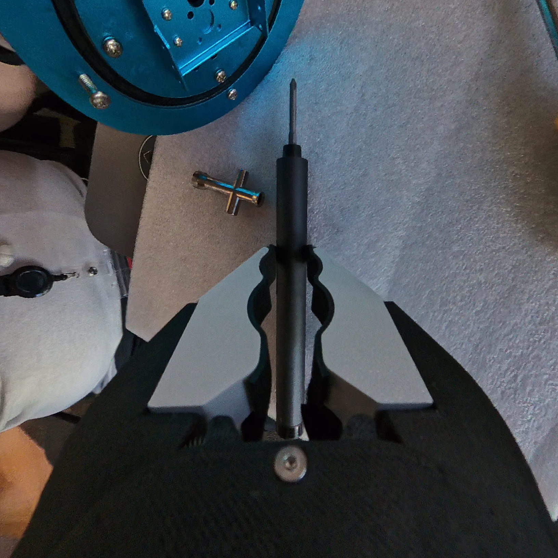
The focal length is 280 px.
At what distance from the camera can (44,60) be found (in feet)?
0.292

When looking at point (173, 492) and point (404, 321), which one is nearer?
point (173, 492)

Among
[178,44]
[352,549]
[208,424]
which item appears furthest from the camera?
[178,44]

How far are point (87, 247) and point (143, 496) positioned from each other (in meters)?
0.346

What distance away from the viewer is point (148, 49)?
10.3 centimetres

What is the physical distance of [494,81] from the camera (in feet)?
0.359

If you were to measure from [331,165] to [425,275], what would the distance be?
7.4 centimetres

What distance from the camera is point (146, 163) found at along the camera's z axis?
0.195 meters

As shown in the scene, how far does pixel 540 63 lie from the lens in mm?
103

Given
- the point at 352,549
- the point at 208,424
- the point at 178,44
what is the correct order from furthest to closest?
the point at 178,44 > the point at 208,424 > the point at 352,549

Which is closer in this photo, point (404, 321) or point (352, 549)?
point (352, 549)

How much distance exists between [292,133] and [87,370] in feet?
1.220

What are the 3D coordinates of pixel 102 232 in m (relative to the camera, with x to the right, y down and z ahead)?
(-0.135, -0.037, 0.222)

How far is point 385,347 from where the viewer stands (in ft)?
0.252

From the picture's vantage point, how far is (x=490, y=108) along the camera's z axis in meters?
0.111

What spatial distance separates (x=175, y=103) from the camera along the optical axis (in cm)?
12.6

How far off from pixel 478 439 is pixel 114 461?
0.241ft

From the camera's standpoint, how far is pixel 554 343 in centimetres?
11.4

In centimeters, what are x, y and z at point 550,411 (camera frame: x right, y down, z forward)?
(12.3, 5.9, 11.8)

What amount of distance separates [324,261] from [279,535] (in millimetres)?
88

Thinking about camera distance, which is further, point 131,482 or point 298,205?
point 298,205

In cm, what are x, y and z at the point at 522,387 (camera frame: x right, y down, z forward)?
(11.2, 4.9, 12.1)
